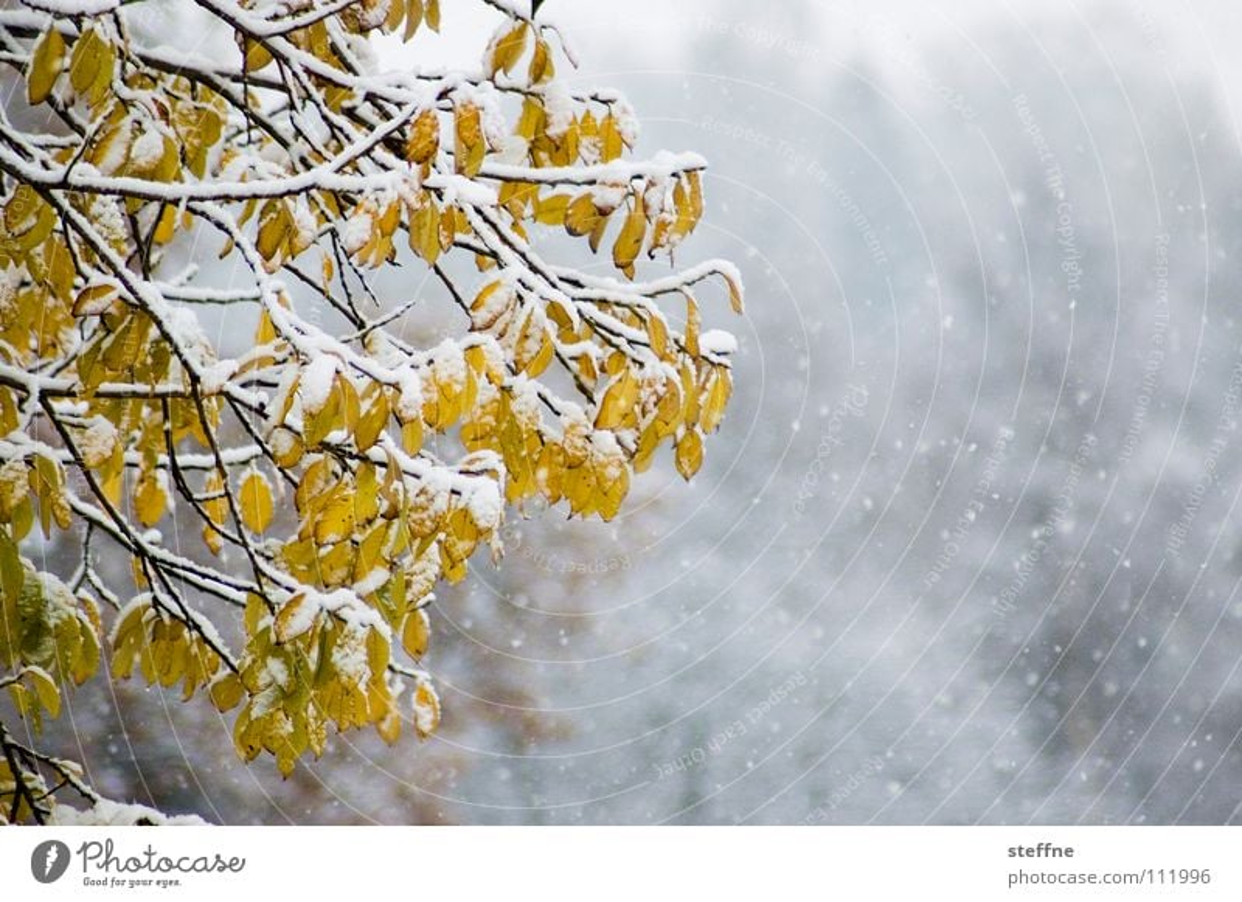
Depth-wise, of the surface at (x=969, y=312) and the yellow leaf at pixel (x=45, y=65), the nearer is the yellow leaf at pixel (x=45, y=65).
From the lens, the surface at (x=736, y=677) is about 2.66 meters away.
The camera is separated from the surface at (x=138, y=738) by 2.70 meters.
The depth at the surface at (x=1155, y=775) is 2.63 meters.
